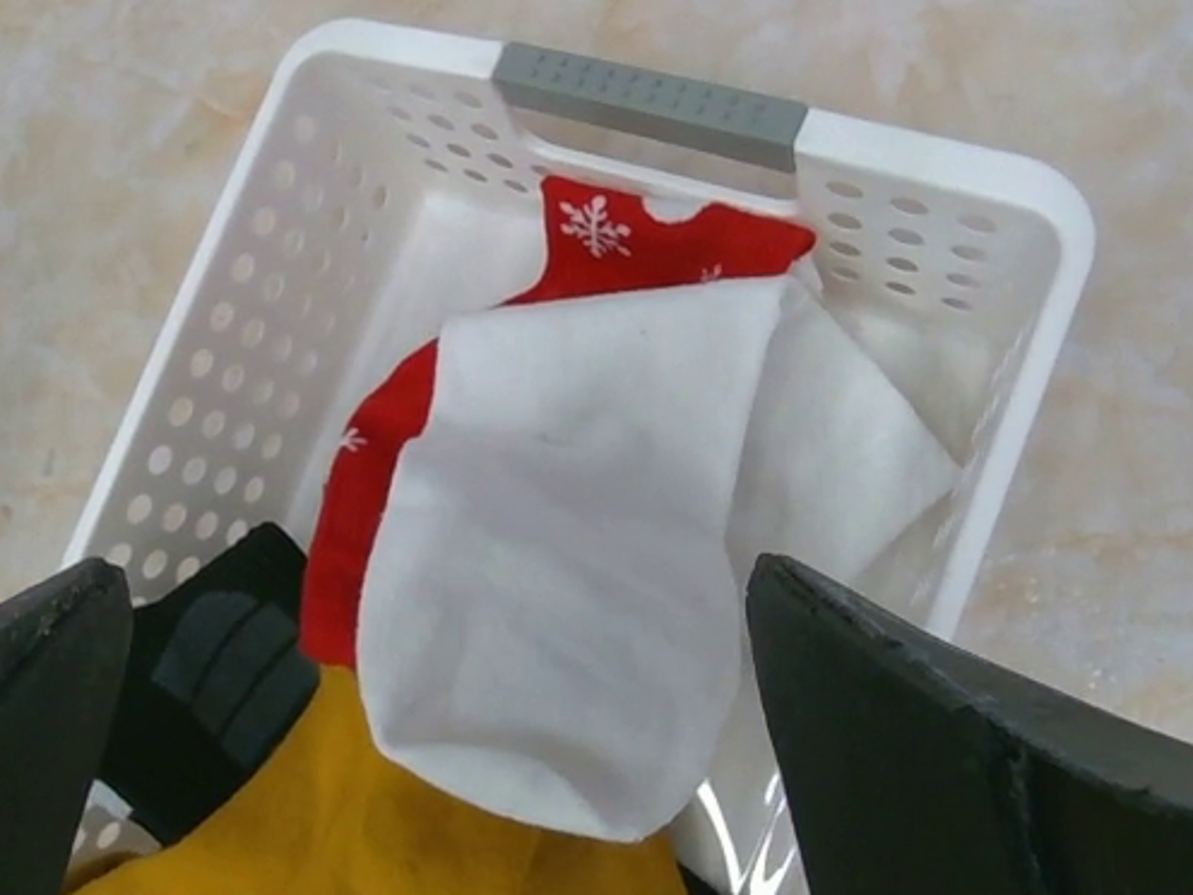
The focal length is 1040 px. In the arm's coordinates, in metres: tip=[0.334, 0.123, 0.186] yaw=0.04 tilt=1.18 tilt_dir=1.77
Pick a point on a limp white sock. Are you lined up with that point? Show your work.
Limp white sock: at (576, 571)
Going straight down, the gripper lands at: (588, 633)
Gap right in the image ≈ -0.001 m
Gap up in the image ≈ 0.013 m
Image right, in the arm's axes = (cos(yaw), sin(yaw)) = (cos(0.04), sin(0.04)) = (0.999, 0.040)
Image up, in the arm's axes = (-sin(yaw), cos(yaw)) = (-0.040, 0.999)
Move = gap right * image right + gap up * image up = -0.001 * (0.999, 0.040) + 0.013 * (-0.040, 0.999) = (-0.002, 0.013) m
Goal = tip + move = (0.334, 0.123) + (-0.002, 0.013) = (0.332, 0.136) m
Distance to move = sqrt((-0.002)^2 + 0.013^2) = 0.013 m
Lined up (within 0.02 m)? 0.013 < 0.02, so yes
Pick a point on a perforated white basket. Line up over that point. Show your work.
Perforated white basket: at (215, 330)
Going straight down, the gripper lands at: (588, 633)
Gap right in the image ≈ -0.109 m
Gap up in the image ≈ 0.089 m
Image right, in the arm's axes = (cos(yaw), sin(yaw)) = (cos(0.04), sin(0.04)) = (0.999, 0.040)
Image up, in the arm's axes = (-sin(yaw), cos(yaw)) = (-0.040, 0.999)
Move = gap right * image right + gap up * image up = -0.109 * (0.999, 0.040) + 0.089 * (-0.040, 0.999) = (-0.112, 0.085) m
Goal = tip + move = (0.334, 0.123) + (-0.112, 0.085) = (0.222, 0.208) m
Distance to move = sqrt((-0.112)^2 + 0.085^2) = 0.141 m
Already lined up (within 0.02 m)? 0.141 >= 0.02, so no
